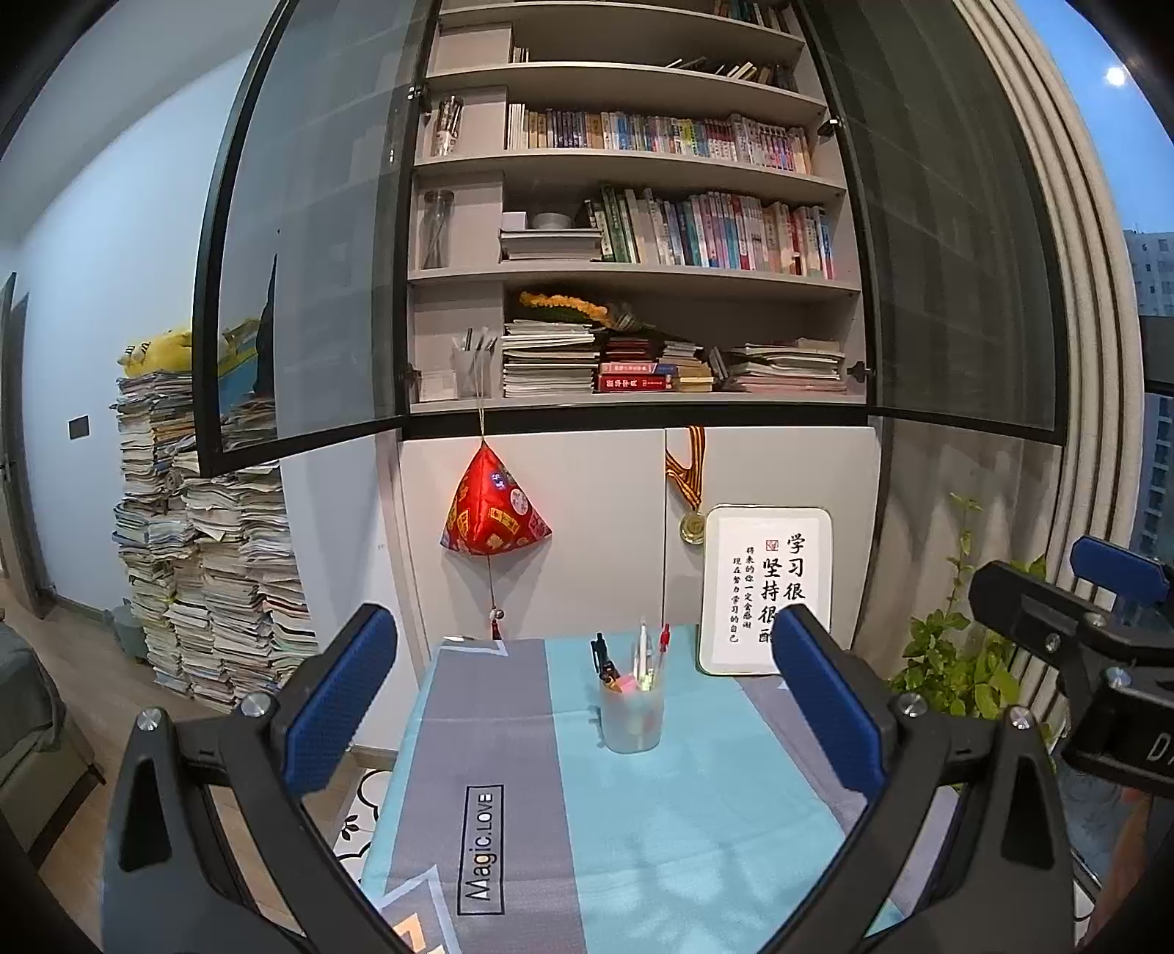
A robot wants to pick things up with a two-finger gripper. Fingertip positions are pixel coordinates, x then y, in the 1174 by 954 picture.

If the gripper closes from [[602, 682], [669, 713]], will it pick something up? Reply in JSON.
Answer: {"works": true}

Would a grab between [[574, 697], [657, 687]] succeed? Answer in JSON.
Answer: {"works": false, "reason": "finger_hits_object"}

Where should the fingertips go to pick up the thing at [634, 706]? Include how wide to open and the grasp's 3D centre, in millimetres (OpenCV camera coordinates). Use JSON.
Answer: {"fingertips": [[595, 702], [674, 685]], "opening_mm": 90, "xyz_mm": [49, 232, 445]}

